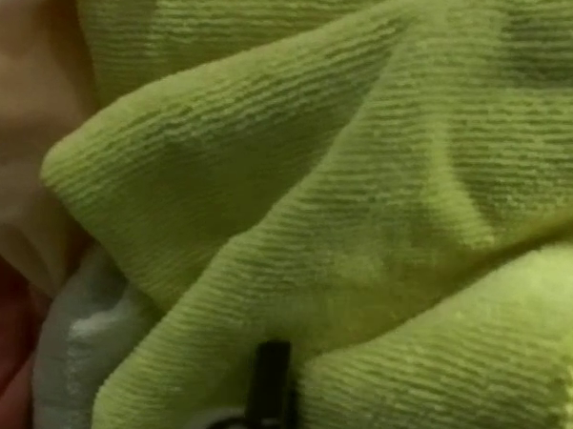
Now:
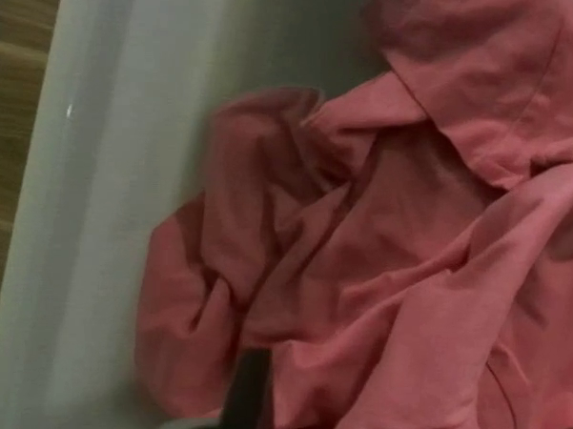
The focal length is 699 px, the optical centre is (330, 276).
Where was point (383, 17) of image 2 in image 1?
hidden
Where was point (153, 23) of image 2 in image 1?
out of view
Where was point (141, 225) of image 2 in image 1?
out of view
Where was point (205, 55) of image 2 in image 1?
out of view
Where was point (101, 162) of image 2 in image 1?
out of view
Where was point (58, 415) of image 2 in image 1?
out of view
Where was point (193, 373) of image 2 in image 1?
out of view
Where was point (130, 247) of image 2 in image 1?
out of view
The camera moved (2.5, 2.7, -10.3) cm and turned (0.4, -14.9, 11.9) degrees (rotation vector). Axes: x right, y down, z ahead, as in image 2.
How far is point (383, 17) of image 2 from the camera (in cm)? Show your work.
In image 1: hidden, so can't triangulate
Estimated depth ≈ 29.3 cm
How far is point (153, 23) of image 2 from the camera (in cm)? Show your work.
In image 1: out of view, so can't triangulate
Estimated depth ≈ 27.1 cm
